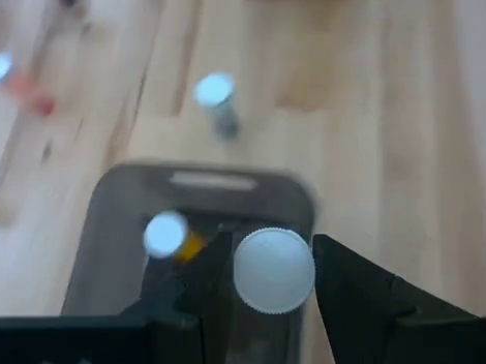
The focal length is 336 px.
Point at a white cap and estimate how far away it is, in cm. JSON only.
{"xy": [271, 271], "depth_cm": 10.6}
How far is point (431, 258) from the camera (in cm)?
25.3
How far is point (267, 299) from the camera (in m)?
0.103
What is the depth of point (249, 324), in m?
0.253
